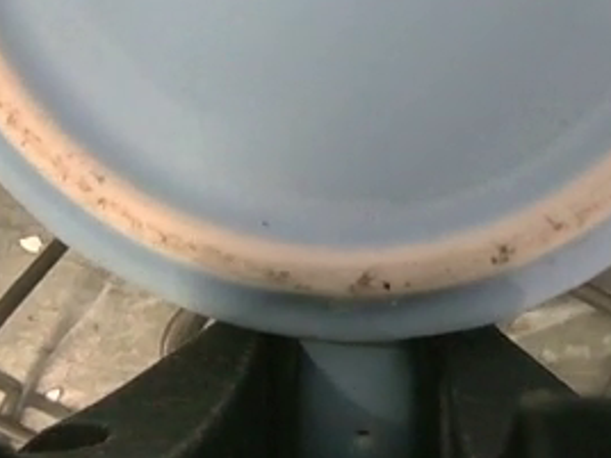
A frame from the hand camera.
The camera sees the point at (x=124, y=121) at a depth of 90 millimetres.
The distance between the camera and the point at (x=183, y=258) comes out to 92 millimetres.
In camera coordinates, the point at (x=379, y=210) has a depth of 90 millimetres.
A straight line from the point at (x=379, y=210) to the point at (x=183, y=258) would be 20 millimetres long.
